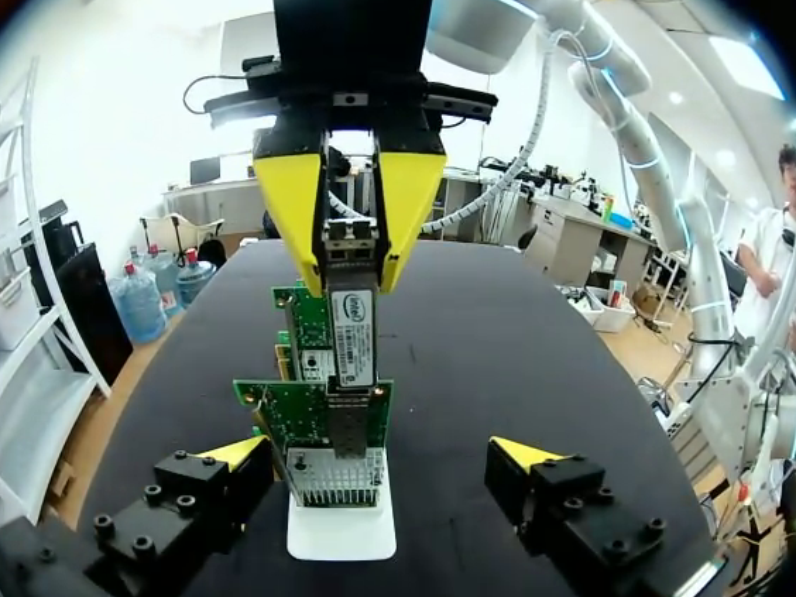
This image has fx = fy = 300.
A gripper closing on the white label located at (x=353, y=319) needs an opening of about 1.3 centimetres.
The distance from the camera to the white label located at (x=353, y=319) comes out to 9.9 centimetres.
